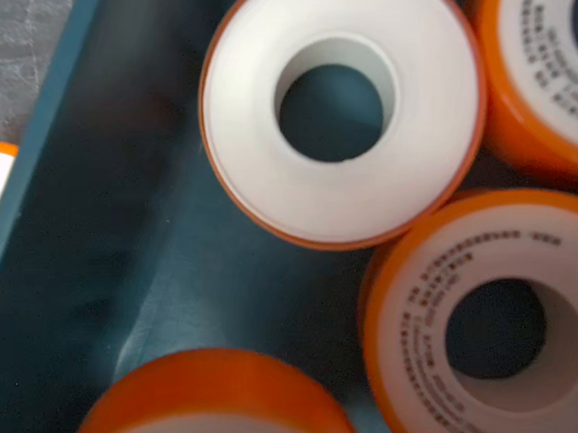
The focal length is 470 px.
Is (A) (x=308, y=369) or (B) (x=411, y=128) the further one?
(A) (x=308, y=369)

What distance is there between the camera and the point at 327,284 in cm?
14.8

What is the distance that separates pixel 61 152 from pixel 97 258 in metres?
0.040

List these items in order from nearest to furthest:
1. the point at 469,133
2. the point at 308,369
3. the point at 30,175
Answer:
the point at 30,175
the point at 469,133
the point at 308,369

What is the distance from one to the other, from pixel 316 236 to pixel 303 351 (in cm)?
4.4

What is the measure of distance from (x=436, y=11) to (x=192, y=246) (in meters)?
0.092

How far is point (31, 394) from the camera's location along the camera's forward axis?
0.116 m

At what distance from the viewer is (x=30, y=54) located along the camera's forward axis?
160 millimetres

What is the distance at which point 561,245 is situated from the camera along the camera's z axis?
0.120 m

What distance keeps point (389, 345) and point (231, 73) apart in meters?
0.076

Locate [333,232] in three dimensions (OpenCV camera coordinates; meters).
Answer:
(0.010, 0.004, 0.122)

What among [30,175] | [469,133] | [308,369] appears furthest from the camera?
[308,369]

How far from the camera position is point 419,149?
0.121m

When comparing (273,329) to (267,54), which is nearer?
(267,54)

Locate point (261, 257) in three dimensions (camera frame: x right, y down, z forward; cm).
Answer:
(-1.0, 1.2, 15.0)

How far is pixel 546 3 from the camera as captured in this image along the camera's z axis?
12.2cm

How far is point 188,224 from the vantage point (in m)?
0.152

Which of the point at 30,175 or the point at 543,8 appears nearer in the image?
the point at 30,175

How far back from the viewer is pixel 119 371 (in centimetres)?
15.2

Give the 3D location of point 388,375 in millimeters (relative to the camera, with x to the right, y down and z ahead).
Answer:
(24, 37, 122)

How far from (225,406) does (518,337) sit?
0.332 ft

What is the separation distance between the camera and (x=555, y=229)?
0.120m

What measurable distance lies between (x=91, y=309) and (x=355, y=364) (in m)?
0.082
